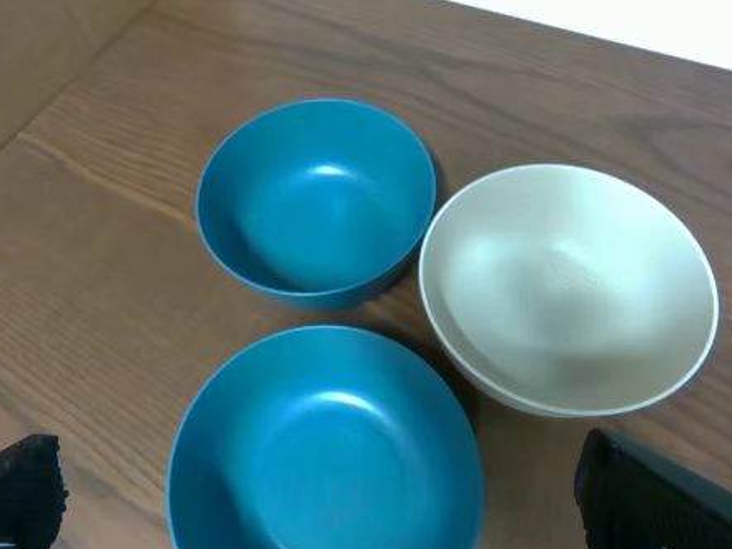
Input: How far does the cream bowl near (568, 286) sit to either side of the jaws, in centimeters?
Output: Right 18.6 centimeters
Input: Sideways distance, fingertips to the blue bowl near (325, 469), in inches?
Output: Right 0.4 inches
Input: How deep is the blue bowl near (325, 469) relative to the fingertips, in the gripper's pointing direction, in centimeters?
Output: 18.0 centimeters
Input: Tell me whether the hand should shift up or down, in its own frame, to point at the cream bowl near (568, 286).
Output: Down
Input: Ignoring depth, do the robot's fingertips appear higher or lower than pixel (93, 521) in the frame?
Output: Higher
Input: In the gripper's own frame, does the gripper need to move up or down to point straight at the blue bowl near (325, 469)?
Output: Down
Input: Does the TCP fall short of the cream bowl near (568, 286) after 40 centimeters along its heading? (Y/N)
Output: N
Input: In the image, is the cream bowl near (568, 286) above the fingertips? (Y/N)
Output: Y
